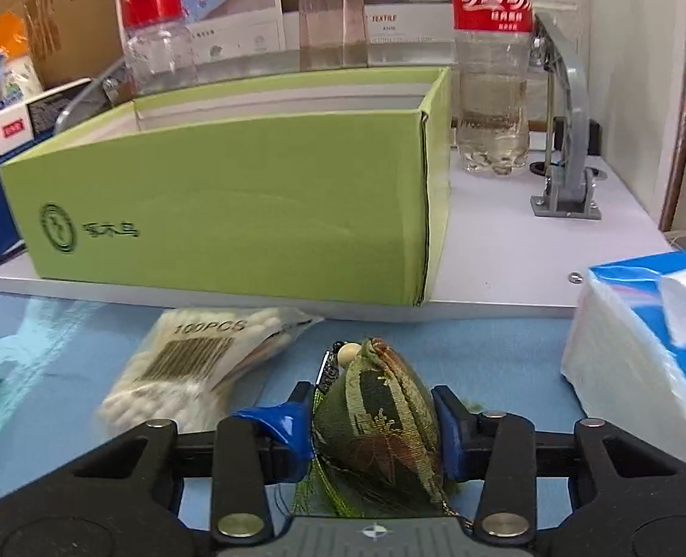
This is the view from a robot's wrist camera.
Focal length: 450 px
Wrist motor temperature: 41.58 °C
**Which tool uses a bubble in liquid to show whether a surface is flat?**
A spirit level

**What distance is the dark green brocade sachet located at <383, 415> from the camera at? Reply in plain English.**
It's 107 mm away.

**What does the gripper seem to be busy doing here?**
It seems to be picking up or holding a small fabric pouch, perhaps to move it somewhere else.

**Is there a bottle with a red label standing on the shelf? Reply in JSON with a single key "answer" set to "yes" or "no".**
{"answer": "yes"}

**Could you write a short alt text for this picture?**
A gripper closes around a small patterned fabric pouch on a blue surface, with an open box on a white shelf behind it.

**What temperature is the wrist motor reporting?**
The wrist motor is reporting 41.58 °C.

